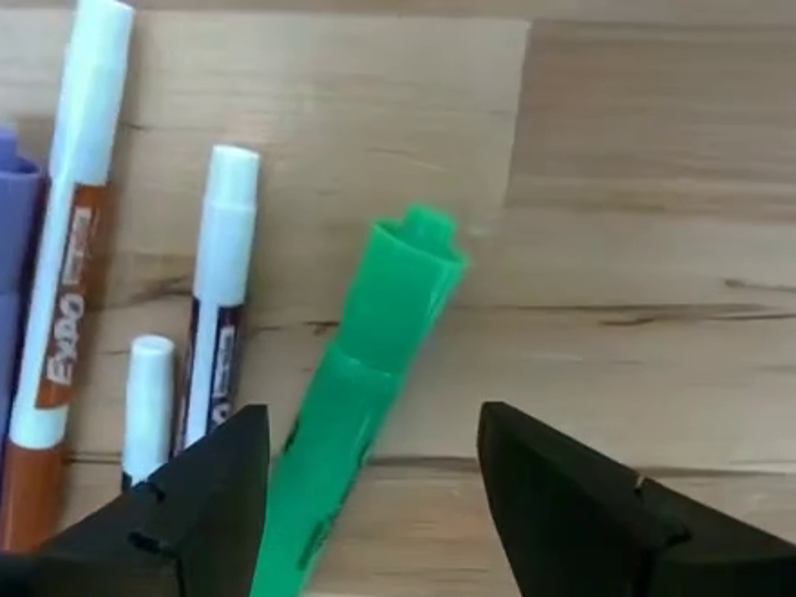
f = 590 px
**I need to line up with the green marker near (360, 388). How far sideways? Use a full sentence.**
The arm's lateral step to align the jaws with the green marker near (360, 388) is 0.3 cm left.

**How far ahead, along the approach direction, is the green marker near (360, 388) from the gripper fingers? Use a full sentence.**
Looking down the gripper's axis, the fingertips are behind the green marker near (360, 388) by 0.7 cm.

